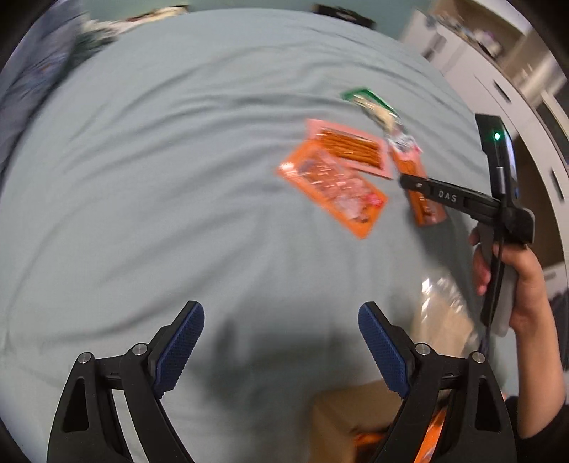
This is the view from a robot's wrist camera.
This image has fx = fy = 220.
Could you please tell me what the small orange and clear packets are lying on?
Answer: a pale grey-blue sheet
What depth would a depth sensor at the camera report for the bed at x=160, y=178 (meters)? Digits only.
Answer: 0.189
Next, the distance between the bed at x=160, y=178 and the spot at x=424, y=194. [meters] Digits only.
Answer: 0.269
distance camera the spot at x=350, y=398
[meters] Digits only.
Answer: 0.153
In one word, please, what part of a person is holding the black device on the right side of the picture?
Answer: hand
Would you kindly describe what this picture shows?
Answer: A gripper's two black fingers reach over a pale sheet with several small orange packets on it, near an open cardboard box, while a person's hand holds a black device at the right.
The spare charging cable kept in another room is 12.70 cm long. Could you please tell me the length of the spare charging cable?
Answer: 12.70 cm
